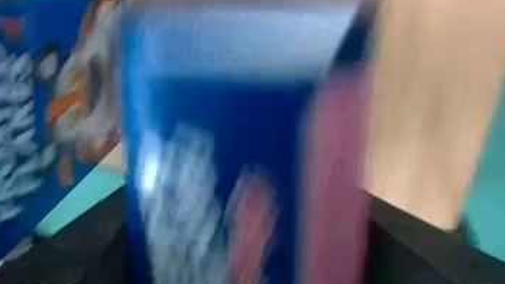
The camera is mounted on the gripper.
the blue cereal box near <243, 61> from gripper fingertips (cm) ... 5
